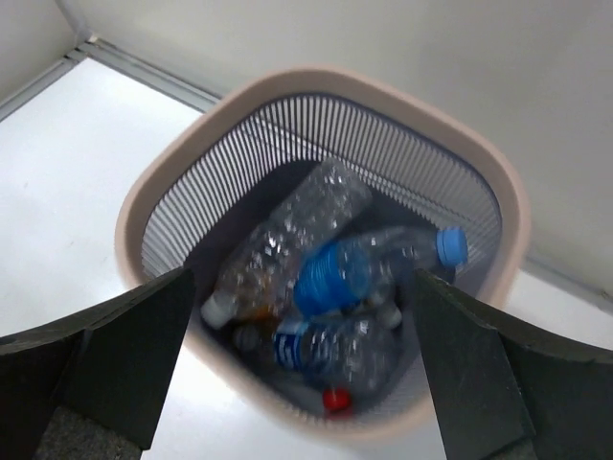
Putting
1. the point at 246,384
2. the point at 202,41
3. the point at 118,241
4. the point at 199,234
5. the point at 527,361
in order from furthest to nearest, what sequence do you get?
the point at 202,41, the point at 199,234, the point at 118,241, the point at 246,384, the point at 527,361

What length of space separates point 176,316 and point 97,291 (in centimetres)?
49.2

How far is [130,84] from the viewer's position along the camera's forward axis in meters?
0.74

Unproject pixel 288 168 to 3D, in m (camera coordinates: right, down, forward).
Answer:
(-0.029, -0.065, 0.413)

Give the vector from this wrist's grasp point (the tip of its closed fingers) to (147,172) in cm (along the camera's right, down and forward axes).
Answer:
(-11.4, -5.9, 12.0)

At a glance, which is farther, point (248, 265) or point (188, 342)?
point (248, 265)

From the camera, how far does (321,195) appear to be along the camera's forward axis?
38.2 centimetres

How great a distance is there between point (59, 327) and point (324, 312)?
0.31 metres

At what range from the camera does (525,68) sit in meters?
0.38

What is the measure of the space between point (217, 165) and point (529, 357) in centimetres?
29.6

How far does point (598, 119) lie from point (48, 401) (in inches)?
18.79

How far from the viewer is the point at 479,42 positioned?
1.256 feet

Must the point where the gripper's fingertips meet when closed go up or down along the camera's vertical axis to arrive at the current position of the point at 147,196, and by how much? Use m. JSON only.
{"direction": "up", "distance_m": 0.041}

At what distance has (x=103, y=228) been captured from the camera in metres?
0.59

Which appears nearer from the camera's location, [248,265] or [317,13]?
[248,265]

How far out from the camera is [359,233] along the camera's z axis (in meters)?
0.46

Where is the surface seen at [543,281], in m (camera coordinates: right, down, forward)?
(0.345, 0.082, 0.563)

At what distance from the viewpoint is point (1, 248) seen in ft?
1.87

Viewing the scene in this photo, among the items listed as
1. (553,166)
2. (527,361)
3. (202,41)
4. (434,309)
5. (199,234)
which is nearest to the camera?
(527,361)

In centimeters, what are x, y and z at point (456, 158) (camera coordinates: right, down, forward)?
(11.4, -5.5, 30.3)

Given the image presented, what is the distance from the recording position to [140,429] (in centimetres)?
10.5

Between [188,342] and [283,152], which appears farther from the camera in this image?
[283,152]

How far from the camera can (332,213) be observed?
1.252 feet

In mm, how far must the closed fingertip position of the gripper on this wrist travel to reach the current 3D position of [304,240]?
232

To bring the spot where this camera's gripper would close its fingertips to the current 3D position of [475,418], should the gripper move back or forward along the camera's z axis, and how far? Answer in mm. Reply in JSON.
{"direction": "back", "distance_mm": 61}

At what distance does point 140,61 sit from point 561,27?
748mm
